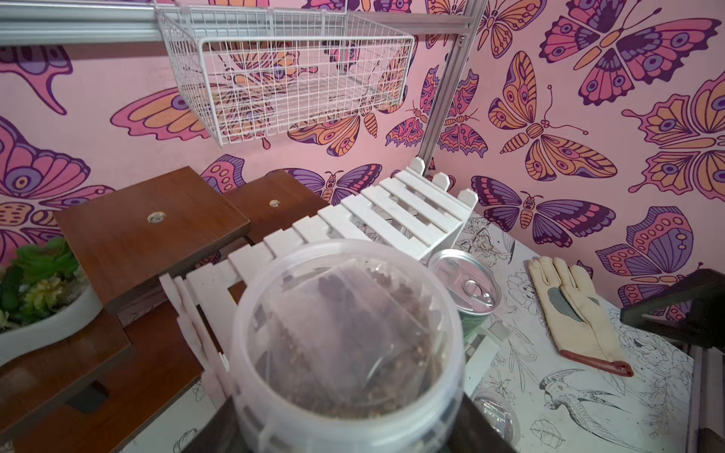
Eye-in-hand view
**Tell me the distance from the viewpoint to the spot at pixel (551, 80). Answer in inches.**
22.1 in

**Give the depth of the spot at pixel (303, 142) relative to the camera. Answer in inches.**
20.6 in

**Work out which of the spot at pixel (600, 61) and the spot at pixel (209, 182) is closer to the camera.**
The spot at pixel (209, 182)

**Report the point-to-point distance between the spot at pixel (303, 142) and the spot at pixel (551, 80). Answer in inches.**
22.1 in

**Which is the closer of the two, the spot at pixel (249, 412) or the spot at pixel (259, 55)?**
The spot at pixel (249, 412)

**depth of the spot at pixel (66, 430)
Answer in inches.**
12.5 in

**Now find how far the spot at pixel (259, 55) is from the spot at pixel (209, 182). Answer in inches.**
8.1 in

